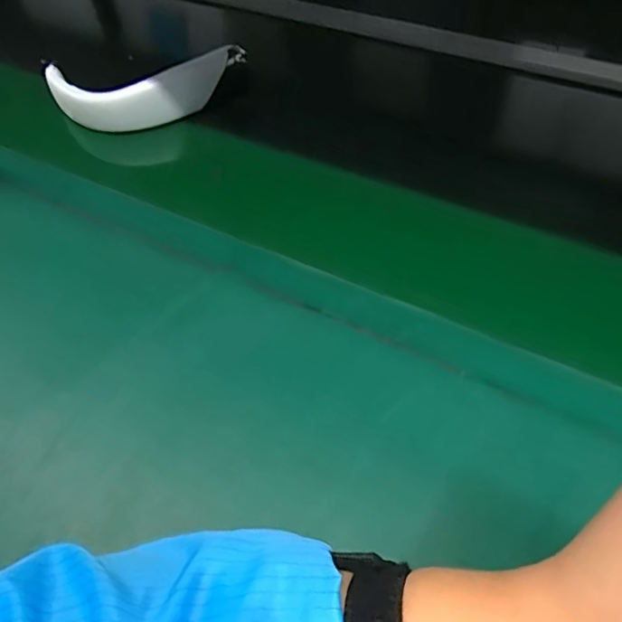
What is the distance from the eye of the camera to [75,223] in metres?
0.489

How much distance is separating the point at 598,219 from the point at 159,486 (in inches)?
49.41

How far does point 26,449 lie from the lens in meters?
0.346

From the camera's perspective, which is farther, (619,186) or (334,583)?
(619,186)

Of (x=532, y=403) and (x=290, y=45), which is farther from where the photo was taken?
(x=290, y=45)

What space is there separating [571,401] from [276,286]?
228mm

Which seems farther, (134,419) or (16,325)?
(16,325)

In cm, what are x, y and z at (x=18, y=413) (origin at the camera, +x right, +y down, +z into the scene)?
(-20.1, 7.1, 36.3)

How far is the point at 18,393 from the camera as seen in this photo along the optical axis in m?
0.373

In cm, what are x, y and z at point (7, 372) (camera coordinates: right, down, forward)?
(-22.2, 4.5, 38.5)

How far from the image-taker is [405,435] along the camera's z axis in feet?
1.131

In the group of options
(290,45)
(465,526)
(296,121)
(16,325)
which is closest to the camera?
(465,526)

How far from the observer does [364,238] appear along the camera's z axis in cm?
75.5

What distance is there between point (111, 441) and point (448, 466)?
0.721ft

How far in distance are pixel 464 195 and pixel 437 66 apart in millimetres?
311

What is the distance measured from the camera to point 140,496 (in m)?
0.324

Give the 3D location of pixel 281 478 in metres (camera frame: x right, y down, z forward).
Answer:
(-0.018, 0.104, 0.329)

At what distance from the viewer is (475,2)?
1.187 metres

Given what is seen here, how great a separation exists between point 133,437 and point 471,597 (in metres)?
0.237

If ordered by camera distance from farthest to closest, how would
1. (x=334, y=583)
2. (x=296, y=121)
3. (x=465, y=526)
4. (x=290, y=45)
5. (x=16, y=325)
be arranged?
(x=296, y=121) → (x=290, y=45) → (x=16, y=325) → (x=465, y=526) → (x=334, y=583)

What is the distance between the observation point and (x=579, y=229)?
1.273m

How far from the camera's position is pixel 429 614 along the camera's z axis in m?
0.187
